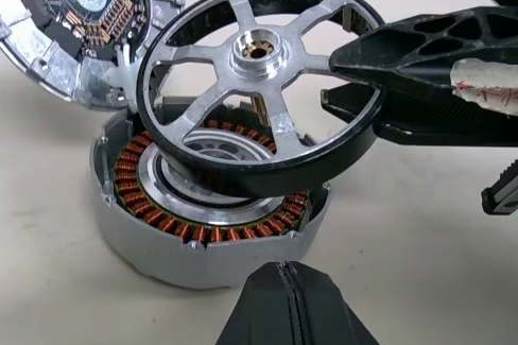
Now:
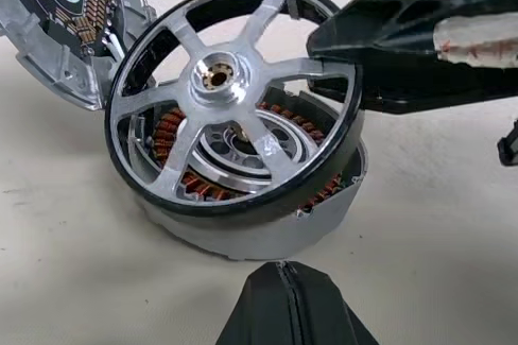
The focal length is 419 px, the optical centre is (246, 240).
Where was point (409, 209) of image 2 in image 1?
[345, 179]
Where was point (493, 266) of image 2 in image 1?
[418, 225]
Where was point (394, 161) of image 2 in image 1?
hidden
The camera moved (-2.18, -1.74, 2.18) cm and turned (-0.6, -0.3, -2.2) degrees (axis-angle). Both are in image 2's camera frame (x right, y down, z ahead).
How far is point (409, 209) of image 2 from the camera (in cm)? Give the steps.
Same point in image 1: (345, 179)
Lens distortion: small
Corrected for the turn = (345, 179) rotated by (0.6, 0.3, 2.2) degrees = (350, 178)
Shift in x = 350 − 409 = -59 px
Pixels from centre = 350 − 246 = 104 px
Depth = (focal length × move right − pixels from centre × move ahead) ÷ shift = (419 × (-2.18) − 104 × 2.18) ÷ (-59) = (-913.42 − 226.72) ÷ (-59) = -1140.14 ÷ (-59) = 19.3 cm
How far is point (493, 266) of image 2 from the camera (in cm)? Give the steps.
Same point in image 1: (418, 225)
Lens distortion: small
Corrected for the turn = (418, 225) rotated by (0.6, 0.3, 2.2) degrees = (421, 227)
Shift in x = 421 − 493 = -72 px
Pixels from centre = 421 − 246 = 175 px
Depth = (focal length × move right − pixels from centre × move ahead) ÷ shift = (419 × (-2.18) − 175 × 2.18) ÷ (-72) = (-913.42 − 381.5) ÷ (-72) = -1294.92 ÷ (-72) = 18.0 cm
